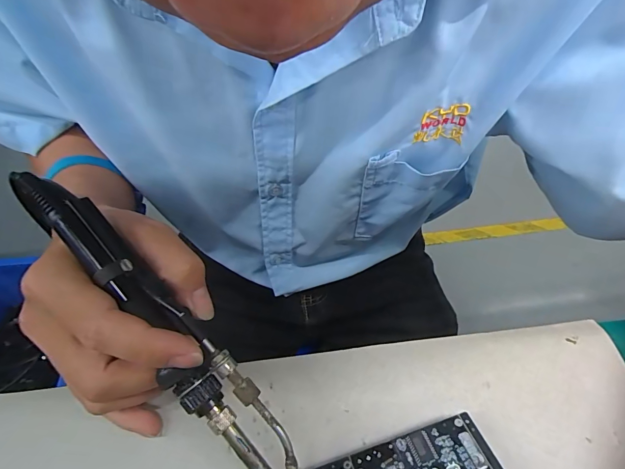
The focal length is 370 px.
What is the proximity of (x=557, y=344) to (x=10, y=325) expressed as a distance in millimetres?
1181

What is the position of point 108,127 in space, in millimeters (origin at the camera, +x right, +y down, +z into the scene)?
(-153, -80, 282)

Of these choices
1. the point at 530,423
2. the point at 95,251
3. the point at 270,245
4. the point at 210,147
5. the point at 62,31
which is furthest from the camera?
the point at 270,245

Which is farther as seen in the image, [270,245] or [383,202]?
[270,245]

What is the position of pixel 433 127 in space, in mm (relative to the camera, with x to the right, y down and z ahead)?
(86, -76, 266)

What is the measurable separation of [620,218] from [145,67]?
0.32 m

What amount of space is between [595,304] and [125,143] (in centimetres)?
113.3

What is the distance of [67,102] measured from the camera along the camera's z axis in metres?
0.27

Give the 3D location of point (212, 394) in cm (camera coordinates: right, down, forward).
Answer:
(-4.9, 7.8, 17.5)

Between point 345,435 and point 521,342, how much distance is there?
0.13 m

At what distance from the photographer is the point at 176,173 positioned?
319 mm

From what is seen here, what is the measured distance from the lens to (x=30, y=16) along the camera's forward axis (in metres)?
0.23

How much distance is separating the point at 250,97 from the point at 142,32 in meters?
0.07

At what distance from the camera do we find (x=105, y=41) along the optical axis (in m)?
0.23

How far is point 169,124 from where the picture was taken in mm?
277

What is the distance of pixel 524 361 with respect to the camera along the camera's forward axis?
0.739 feet

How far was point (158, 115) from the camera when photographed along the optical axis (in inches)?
10.62

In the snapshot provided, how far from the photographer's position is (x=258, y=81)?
0.788 feet

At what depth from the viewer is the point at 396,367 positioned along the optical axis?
0.758ft

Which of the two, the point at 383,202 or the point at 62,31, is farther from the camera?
the point at 383,202

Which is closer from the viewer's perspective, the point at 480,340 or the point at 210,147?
the point at 480,340

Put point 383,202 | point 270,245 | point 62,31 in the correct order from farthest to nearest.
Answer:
point 270,245, point 383,202, point 62,31

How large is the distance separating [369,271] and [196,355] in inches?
12.05
